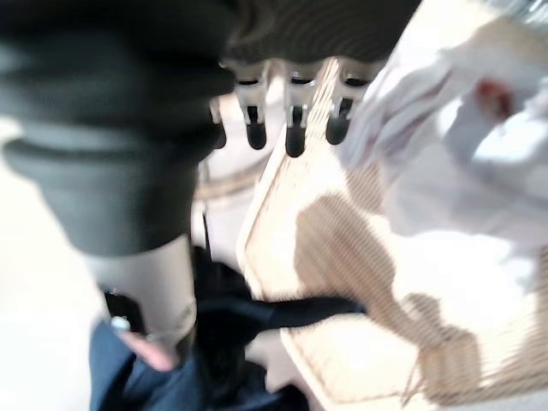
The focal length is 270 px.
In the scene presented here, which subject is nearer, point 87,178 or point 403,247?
point 87,178

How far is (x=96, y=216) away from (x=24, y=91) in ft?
0.098

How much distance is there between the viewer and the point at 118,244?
0.241 ft

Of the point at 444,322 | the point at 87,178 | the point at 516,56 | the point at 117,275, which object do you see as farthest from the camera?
the point at 444,322

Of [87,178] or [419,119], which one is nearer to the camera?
[87,178]

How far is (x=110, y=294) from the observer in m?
0.085

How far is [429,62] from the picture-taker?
22.8cm

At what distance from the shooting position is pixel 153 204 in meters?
0.068

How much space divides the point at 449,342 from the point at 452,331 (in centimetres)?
1.3

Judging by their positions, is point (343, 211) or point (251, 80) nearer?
point (251, 80)

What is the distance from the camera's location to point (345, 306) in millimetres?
210

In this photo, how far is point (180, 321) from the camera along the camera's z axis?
0.098 meters

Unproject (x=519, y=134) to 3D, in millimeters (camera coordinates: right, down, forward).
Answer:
(190, -62, 198)

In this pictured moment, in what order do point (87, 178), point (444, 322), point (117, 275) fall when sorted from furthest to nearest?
point (444, 322), point (117, 275), point (87, 178)

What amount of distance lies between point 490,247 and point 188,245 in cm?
27.2

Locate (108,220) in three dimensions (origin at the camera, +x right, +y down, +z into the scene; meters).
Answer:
(-0.038, 0.000, 0.068)

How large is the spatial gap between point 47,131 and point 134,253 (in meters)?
0.037

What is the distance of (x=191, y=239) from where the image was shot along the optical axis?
8.9 centimetres

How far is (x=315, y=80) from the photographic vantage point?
0.131 metres

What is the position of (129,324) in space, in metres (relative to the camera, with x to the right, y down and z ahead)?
(-0.045, 0.036, 0.093)

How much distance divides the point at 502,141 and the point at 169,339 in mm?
262

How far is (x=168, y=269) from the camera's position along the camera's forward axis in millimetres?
84

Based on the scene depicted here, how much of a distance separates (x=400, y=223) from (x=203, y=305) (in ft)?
0.656
